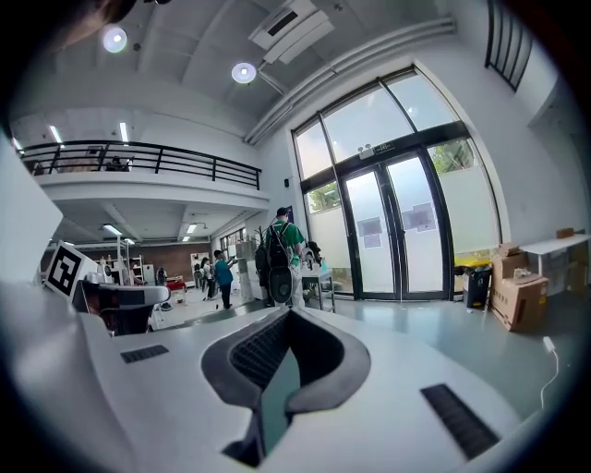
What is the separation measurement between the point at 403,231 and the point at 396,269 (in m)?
0.615

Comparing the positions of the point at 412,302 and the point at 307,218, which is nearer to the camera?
the point at 412,302

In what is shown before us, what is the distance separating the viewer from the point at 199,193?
7.517ft

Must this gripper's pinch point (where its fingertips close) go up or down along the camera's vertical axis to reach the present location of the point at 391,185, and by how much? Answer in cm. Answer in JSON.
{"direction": "up", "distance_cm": 90.5}

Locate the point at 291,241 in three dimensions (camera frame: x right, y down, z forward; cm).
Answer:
(-3.6, 5.4, 180.7)

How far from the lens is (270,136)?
3393 millimetres

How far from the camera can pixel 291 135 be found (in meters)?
3.157

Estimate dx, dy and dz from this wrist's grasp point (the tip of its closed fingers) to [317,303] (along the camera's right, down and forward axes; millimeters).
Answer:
(424, 1140, 2253)

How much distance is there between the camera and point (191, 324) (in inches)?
78.77

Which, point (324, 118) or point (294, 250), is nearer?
point (294, 250)

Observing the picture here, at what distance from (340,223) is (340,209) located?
10.60 inches

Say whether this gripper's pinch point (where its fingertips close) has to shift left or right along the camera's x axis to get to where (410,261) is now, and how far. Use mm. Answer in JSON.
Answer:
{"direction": "right", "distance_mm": 1819}

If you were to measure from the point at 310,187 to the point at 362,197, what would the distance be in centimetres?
114.7

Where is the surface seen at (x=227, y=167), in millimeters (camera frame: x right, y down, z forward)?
(-1535, -1614, 2845)

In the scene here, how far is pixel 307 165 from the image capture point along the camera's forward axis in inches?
118.97

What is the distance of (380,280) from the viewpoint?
2098 millimetres

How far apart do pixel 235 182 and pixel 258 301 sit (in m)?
2.921

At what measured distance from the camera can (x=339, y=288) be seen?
2615mm

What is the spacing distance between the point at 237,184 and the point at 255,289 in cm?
261.4

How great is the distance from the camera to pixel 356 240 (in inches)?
93.97

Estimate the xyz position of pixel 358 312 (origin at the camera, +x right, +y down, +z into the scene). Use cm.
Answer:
(98.6, 114.9, 186.4)

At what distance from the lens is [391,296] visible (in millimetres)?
1940

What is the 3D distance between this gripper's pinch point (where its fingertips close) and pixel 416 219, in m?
2.491

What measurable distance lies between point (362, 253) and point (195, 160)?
383.5cm
